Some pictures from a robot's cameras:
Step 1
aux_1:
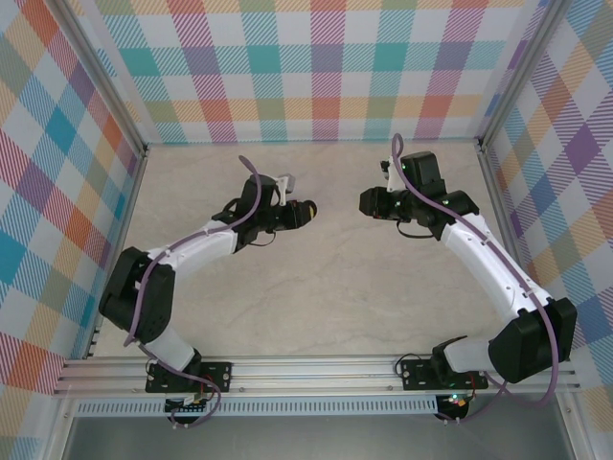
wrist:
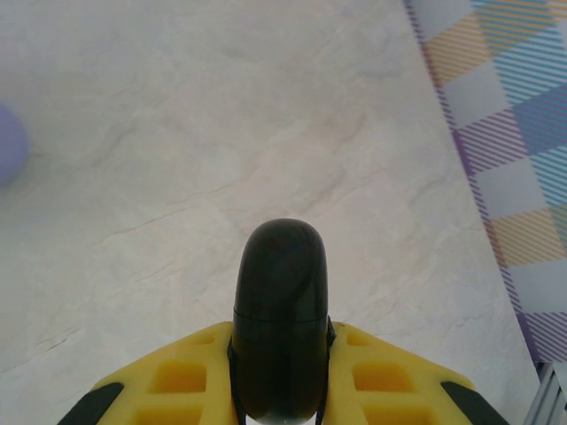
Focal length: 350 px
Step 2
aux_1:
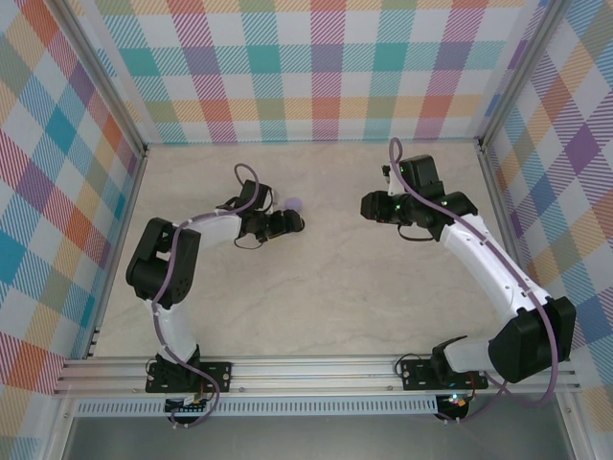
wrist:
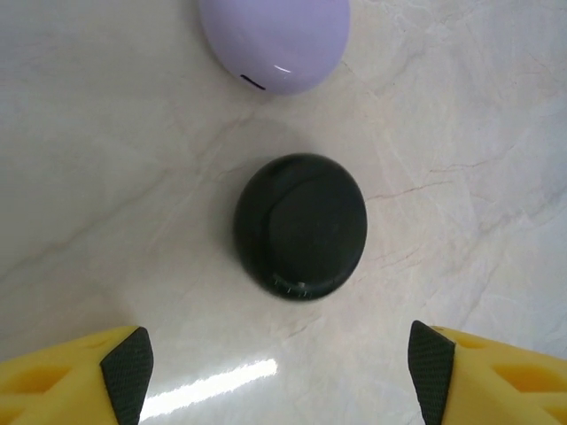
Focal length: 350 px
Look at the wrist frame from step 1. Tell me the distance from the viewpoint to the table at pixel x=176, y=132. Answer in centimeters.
Approx. 25.5 cm
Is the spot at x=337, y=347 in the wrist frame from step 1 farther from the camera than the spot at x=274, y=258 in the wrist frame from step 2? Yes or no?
No
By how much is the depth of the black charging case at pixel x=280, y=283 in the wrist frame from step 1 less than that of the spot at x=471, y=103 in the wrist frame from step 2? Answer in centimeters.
11.8 cm
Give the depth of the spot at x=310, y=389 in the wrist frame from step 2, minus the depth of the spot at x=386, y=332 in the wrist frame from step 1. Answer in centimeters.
-20.5 cm
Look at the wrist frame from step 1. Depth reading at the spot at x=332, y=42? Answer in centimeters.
Approx. 41.9 cm
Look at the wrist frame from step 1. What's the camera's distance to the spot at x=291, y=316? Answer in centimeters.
Approx. 6.9 cm
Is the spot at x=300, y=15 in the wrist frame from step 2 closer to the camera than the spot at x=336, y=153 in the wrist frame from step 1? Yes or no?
Yes
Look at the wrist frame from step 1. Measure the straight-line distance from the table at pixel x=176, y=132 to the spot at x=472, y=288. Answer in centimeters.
Approx. 44.9 cm
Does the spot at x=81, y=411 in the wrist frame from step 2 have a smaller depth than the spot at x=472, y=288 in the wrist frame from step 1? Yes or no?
Yes
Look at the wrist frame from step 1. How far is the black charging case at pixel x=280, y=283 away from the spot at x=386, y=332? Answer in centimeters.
Approx. 31.3 cm
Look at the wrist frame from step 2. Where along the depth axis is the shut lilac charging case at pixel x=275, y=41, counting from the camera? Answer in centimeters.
Approx. 9.9 cm
